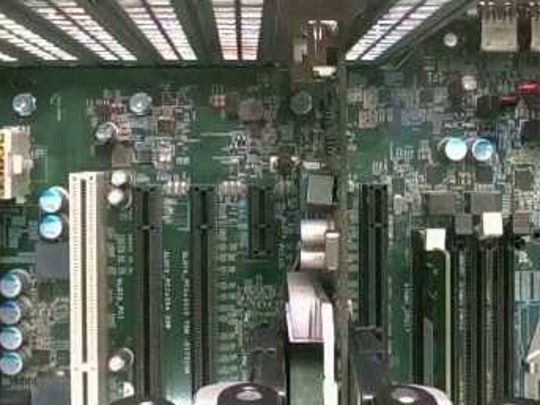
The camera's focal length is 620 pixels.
the gpu located at (312,361) depth from viewpoint: 14.2 cm
distance camera to the motherboard located at (526,163): 22.9 cm
point (277,3) depth value: 13.5 cm
